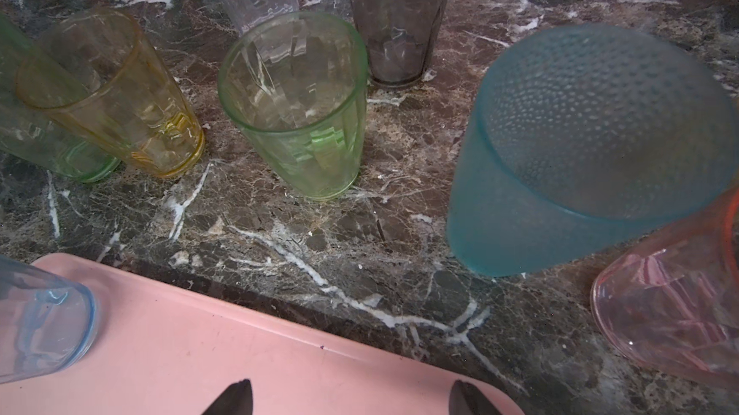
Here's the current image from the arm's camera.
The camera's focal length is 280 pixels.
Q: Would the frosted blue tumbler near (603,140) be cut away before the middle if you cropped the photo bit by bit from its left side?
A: no
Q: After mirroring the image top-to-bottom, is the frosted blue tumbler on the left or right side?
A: right
